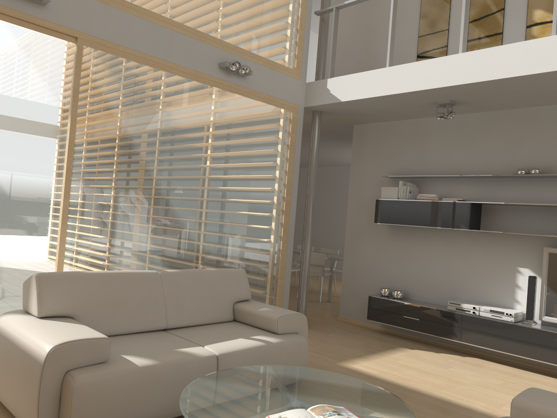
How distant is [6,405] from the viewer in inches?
112

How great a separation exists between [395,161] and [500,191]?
1.39 meters

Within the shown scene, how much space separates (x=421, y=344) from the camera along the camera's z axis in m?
5.56

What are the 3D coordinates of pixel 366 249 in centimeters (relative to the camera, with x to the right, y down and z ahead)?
(117, 54, 642)

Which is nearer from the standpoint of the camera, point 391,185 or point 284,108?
point 284,108

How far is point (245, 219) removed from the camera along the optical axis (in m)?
5.30

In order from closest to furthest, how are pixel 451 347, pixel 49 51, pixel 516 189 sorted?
1. pixel 49 51
2. pixel 516 189
3. pixel 451 347

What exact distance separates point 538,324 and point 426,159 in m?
2.21

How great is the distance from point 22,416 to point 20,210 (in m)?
1.66

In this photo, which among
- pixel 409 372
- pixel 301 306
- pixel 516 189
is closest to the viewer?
pixel 409 372

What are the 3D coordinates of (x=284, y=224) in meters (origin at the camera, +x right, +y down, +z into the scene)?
(0.07, 0.18, 5.74)

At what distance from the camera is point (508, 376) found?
14.9 ft

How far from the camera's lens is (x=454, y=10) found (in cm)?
579

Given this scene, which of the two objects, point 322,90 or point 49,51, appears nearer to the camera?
point 49,51

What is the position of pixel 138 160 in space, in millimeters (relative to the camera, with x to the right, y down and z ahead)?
(-1261, -440, 4359)

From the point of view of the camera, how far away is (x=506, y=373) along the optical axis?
4.67 m

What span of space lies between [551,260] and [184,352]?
3761 mm

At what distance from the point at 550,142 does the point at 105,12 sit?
4452 mm

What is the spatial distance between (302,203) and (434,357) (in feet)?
25.0

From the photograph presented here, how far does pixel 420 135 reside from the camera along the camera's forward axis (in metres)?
5.99

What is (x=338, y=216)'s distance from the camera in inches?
454

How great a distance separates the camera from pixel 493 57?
4322 mm
